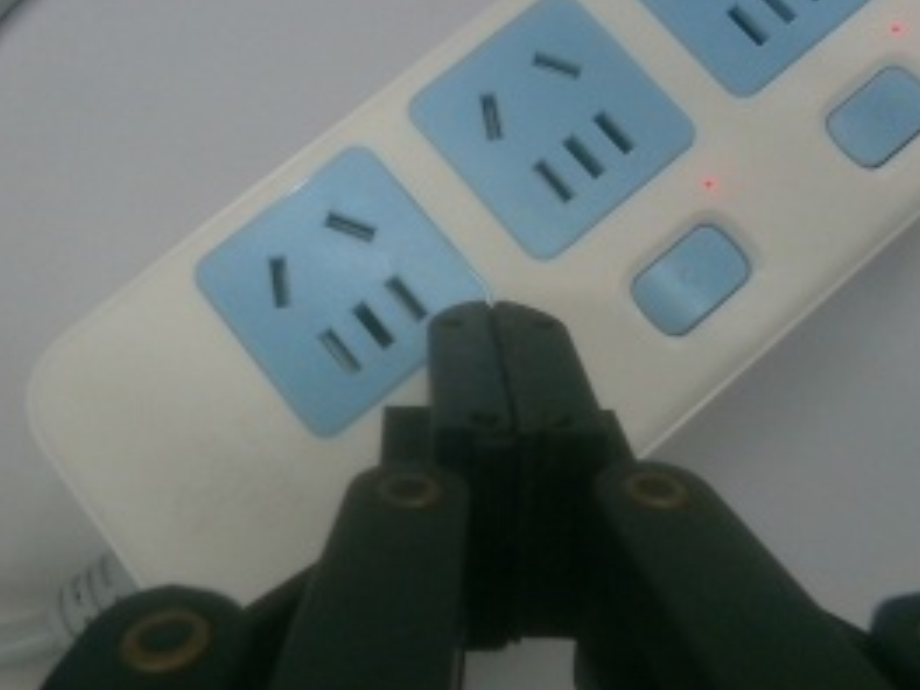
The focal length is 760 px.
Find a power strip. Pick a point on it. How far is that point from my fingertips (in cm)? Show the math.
Where the fingertips would meet: pixel (481, 373), depth ≈ 11.2 cm
Power strip: pixel (662, 148), depth ≈ 11.8 cm
Ahead = object depth − fingertip depth = 11.8 − 11.2 = 0.6 cm
Right of the fingertips ≈ 2.9 cm
Down from the fingertips ≈ -3.5 cm
Distance = √(ahead² + right² + down²) = √(0.6² + 2.9² + (-3.5)²) = 4.6 cm
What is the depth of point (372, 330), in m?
0.113
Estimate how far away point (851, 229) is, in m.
0.116
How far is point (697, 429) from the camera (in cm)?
13.9
